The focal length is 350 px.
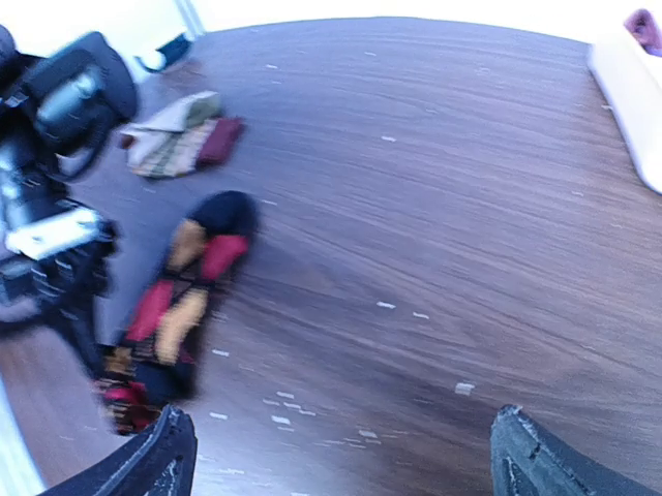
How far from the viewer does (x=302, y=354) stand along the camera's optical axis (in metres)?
0.20

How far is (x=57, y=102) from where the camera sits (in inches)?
6.04

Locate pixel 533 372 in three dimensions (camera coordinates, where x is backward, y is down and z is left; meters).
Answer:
(-0.160, 0.068, -0.106)

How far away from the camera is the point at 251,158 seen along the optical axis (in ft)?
1.05

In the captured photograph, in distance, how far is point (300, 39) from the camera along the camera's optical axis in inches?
18.83

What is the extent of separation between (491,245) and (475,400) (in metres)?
0.10

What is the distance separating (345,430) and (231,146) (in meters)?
0.29

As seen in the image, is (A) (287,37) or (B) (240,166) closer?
(B) (240,166)

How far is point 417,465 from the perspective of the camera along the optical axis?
0.491ft

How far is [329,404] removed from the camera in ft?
0.59

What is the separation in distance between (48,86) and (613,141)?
1.395 feet

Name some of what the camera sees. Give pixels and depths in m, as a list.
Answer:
- argyle sock (171, 315): 0.226 m

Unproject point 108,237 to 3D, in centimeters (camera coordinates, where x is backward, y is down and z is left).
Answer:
(-13.4, -0.4, 10.2)

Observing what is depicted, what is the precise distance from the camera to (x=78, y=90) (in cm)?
15.5

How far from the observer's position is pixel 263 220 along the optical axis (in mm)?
271

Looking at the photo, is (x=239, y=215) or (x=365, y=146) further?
(x=365, y=146)

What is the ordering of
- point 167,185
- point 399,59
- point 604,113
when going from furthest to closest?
1. point 399,59
2. point 167,185
3. point 604,113

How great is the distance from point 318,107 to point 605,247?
0.29 metres
